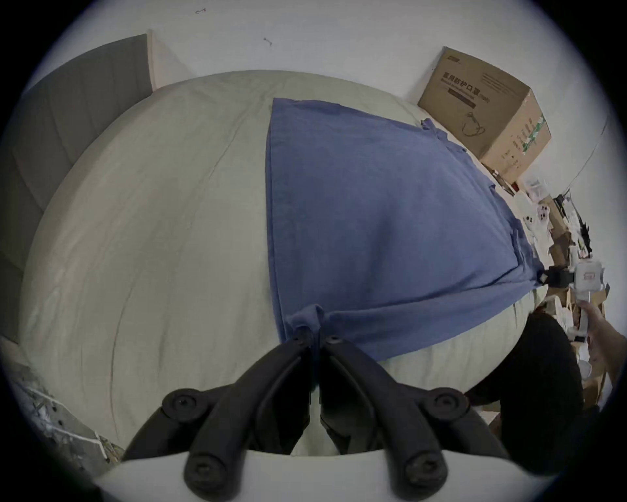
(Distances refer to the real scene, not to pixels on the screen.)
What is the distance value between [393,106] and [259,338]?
0.824m

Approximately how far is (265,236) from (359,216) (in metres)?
0.095

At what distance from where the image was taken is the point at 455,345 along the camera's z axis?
14.1cm

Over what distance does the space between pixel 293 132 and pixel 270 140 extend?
4.2 cm

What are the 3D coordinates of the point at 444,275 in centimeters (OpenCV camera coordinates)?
(14.2, 2.6, 16.8)

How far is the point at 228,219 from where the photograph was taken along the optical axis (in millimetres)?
158

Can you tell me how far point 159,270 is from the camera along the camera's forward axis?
0.123 m

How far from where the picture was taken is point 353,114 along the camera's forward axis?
32.0 cm

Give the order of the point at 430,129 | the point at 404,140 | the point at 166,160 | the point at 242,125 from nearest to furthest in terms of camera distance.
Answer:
the point at 166,160 → the point at 242,125 → the point at 404,140 → the point at 430,129

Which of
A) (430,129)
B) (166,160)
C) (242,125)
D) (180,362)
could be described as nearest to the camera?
(180,362)

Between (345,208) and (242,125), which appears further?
(242,125)

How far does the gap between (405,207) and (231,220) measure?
0.636 ft

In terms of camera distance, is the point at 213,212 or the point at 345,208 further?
the point at 345,208

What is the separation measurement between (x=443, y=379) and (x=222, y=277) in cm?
22.2

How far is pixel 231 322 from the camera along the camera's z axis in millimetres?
119

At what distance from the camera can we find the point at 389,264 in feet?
0.533

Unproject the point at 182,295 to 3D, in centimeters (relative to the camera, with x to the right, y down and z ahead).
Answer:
(-10.2, 3.4, 11.9)

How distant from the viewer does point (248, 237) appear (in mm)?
153

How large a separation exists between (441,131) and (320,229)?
634 mm

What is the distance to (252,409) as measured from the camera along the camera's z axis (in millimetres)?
44

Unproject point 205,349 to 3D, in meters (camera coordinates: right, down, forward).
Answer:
(-0.077, 0.069, 0.106)

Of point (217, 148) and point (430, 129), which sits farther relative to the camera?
point (430, 129)

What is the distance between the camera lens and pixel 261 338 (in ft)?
0.389
